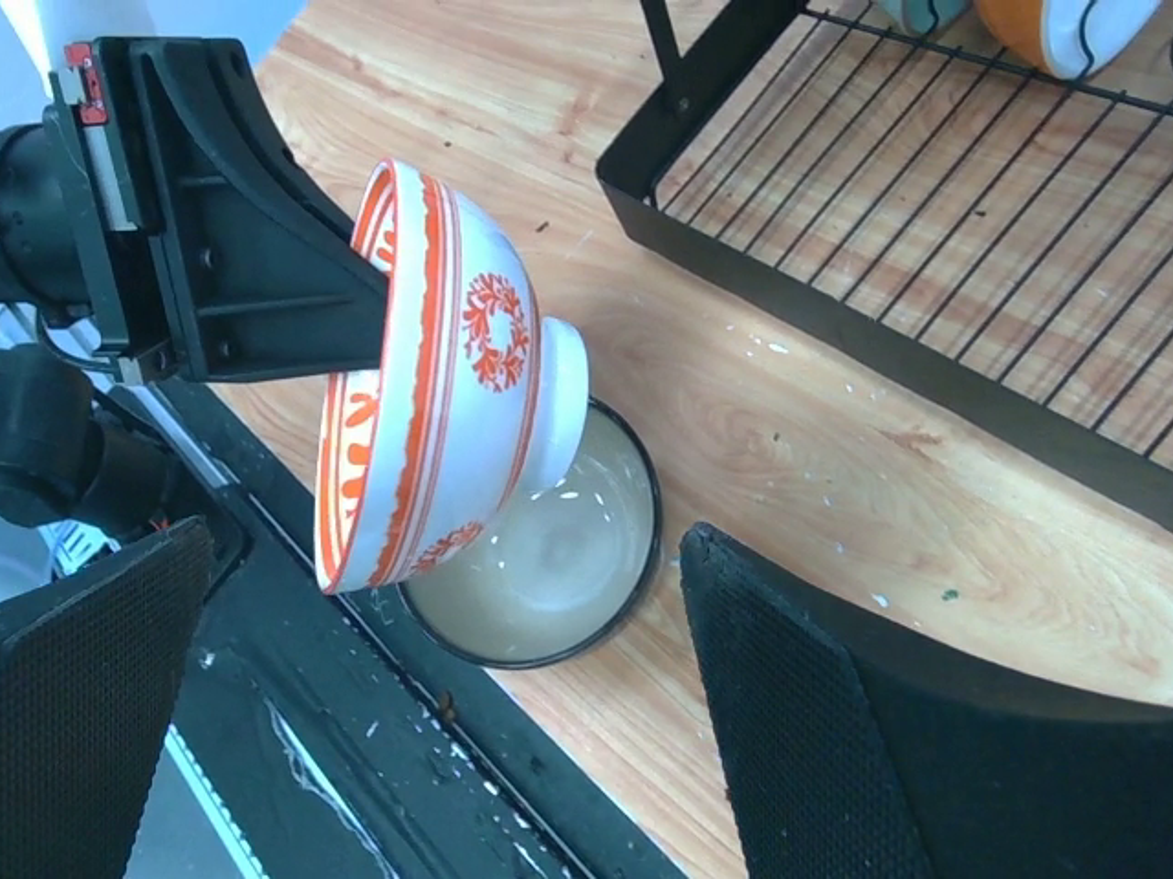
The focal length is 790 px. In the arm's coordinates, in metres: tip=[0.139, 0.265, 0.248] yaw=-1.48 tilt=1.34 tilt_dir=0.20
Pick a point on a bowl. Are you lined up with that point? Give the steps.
Bowl: pixel (451, 425)
Going straight down, the gripper lands at: (705, 692)
Gap right in the image ≈ -0.001 m
Gap up in the image ≈ 0.026 m
Image right, in the arm's axes = (cos(yaw), sin(yaw)) = (cos(-1.48), sin(-1.48)) = (0.091, -0.996)
Image up, in the arm's axes = (-sin(yaw), cos(yaw)) = (0.996, 0.091)
Move = gap right · image right + gap up · image up = -0.001 · (0.091, -0.996) + 0.026 · (0.996, 0.091) = (0.026, 0.003) m
Goal = tip + move = (0.139, 0.265) + (0.026, 0.003) = (0.165, 0.268) m
Distance to move = √(0.026² + 0.003²) = 0.026 m
Lined up (within 0.02 m)? 0.026 ≥ 0.02, so no
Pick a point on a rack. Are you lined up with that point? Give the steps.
Rack: pixel (986, 218)
Going straight down, the gripper lands at: (705, 692)
Gap right in the image ≈ 0.154 m
Gap up in the image ≈ 0.197 m
Image right, in the arm's axes = (cos(yaw), sin(yaw)) = (cos(-1.48), sin(-1.48)) = (0.091, -0.996)
Image up, in the arm's axes = (-sin(yaw), cos(yaw)) = (0.996, 0.091)
Move = gap right · image right + gap up · image up = 0.154 · (0.091, -0.996) + 0.197 · (0.996, 0.091) = (0.210, -0.135) m
Goal = tip + move = (0.139, 0.265) + (0.210, -0.135) = (0.349, 0.130) m
Distance to move = √(0.210² + (-0.135)²) = 0.250 m
Lined up (within 0.02 m)? 0.250 ≥ 0.02, so no
